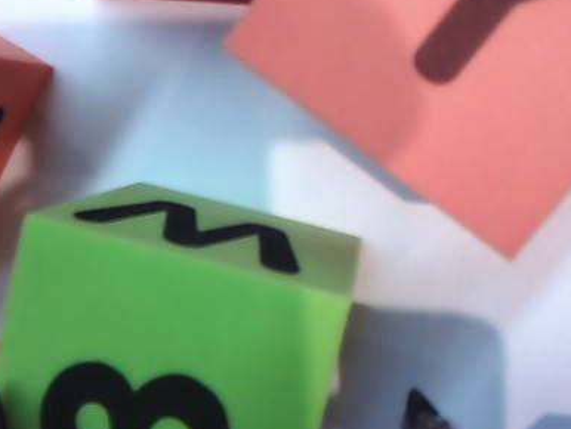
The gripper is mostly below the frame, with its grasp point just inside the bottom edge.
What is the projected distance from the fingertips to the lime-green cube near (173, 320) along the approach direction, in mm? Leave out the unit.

9

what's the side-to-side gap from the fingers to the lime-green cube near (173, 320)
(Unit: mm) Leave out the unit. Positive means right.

-4

